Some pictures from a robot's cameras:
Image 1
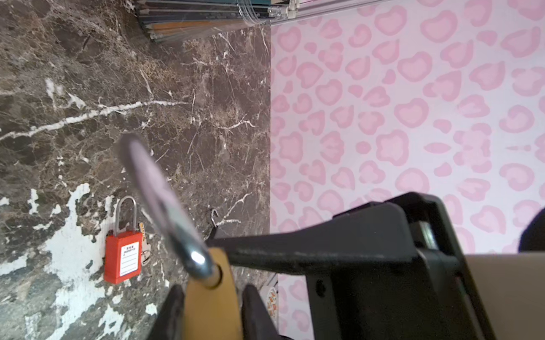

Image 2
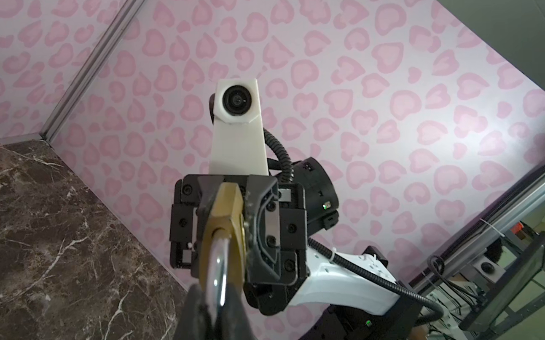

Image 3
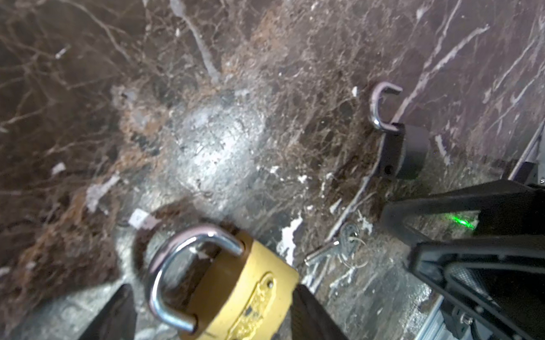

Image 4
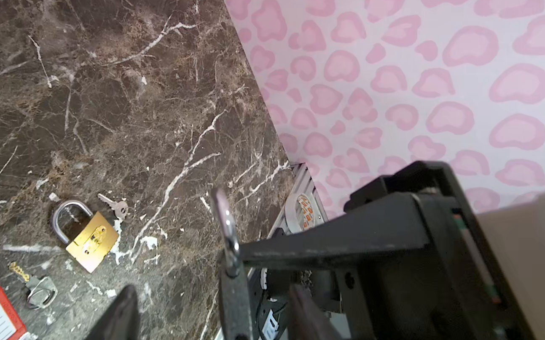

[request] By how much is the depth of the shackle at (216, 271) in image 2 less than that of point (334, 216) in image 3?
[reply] 8.6 centimeters.
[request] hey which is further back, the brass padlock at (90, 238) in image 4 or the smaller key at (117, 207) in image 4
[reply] The smaller key.
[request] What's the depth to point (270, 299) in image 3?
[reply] About 13.2 centimeters.
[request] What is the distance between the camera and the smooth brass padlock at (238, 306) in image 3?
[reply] About 11.9 centimeters.
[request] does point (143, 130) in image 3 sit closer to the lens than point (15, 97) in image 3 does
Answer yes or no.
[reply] No.
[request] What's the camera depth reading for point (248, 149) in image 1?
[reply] About 68.4 centimeters.
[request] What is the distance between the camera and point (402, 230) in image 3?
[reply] About 20.1 centimeters.
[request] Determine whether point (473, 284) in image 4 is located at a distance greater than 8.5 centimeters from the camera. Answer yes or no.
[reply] Yes.
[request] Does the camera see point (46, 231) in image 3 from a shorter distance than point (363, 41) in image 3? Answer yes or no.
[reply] Yes.
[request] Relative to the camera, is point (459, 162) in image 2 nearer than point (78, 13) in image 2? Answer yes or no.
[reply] No.
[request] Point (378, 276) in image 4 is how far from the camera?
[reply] About 15.8 centimeters.
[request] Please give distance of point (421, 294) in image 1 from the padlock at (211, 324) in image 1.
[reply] About 8.3 centimeters.
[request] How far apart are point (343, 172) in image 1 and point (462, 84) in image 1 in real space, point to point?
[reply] About 33.6 centimeters.
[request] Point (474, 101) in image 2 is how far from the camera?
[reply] About 78.7 centimeters.
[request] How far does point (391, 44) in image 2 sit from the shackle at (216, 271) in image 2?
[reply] About 79.6 centimeters.
